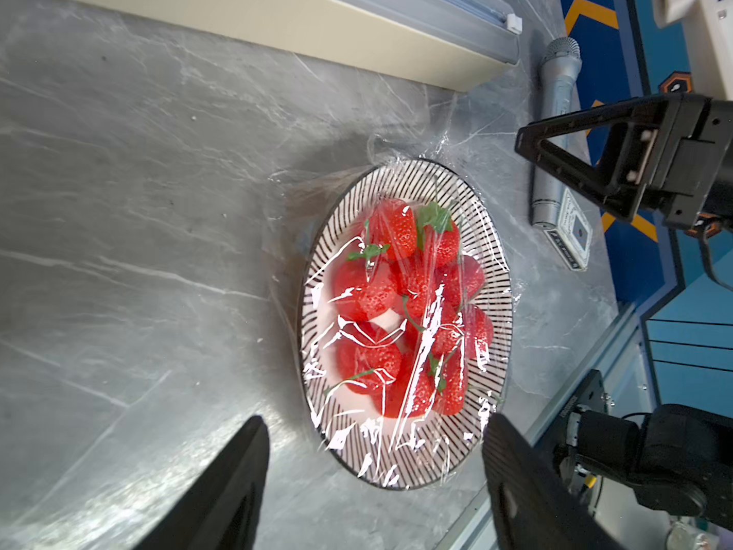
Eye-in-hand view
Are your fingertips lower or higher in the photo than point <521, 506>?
In the photo, the fingertips appear higher than point <521, 506>.
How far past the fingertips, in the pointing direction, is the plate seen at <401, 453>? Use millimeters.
The gripper's remaining advance to be level with the plate seen at <401, 453> is 73 mm.
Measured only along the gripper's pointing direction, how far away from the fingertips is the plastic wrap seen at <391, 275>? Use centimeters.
Moving straight along its axis, the tool tip reaches the level of the plastic wrap seen at <391, 275> after 12 cm.
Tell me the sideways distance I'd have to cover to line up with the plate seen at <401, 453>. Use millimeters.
The lateral offset of the plate seen at <401, 453> from the gripper fingertips is 14 mm right.
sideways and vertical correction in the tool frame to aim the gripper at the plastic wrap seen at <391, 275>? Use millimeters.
The sideways and vertical offset from the gripper's axis to the plastic wrap seen at <391, 275> is 8 mm right and 29 mm down.
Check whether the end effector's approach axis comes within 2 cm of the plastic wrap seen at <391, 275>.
no
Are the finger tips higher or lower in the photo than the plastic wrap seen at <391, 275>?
The finger tips are lower in the photo.
